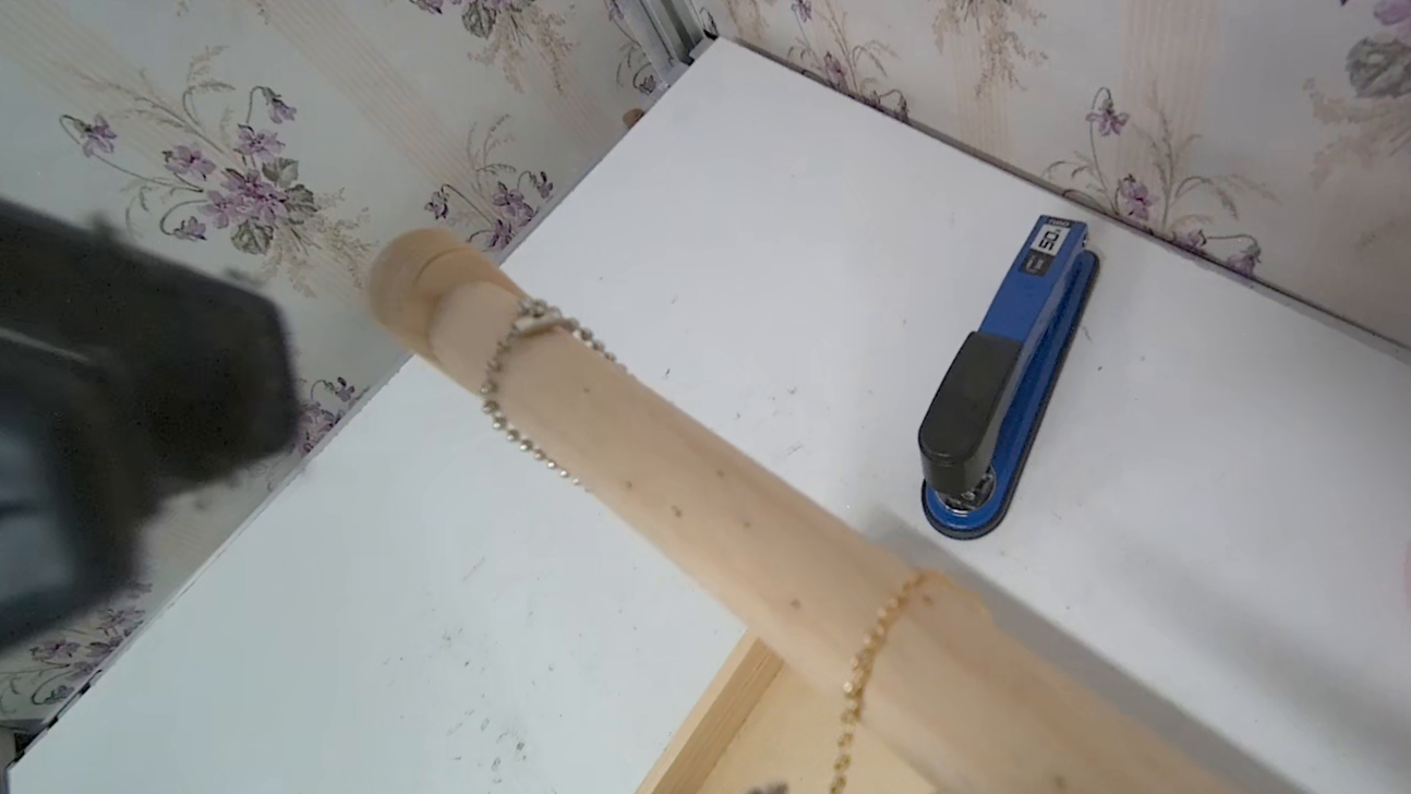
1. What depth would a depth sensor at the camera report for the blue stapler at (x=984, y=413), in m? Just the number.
0.31
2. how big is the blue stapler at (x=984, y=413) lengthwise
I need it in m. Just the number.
0.15
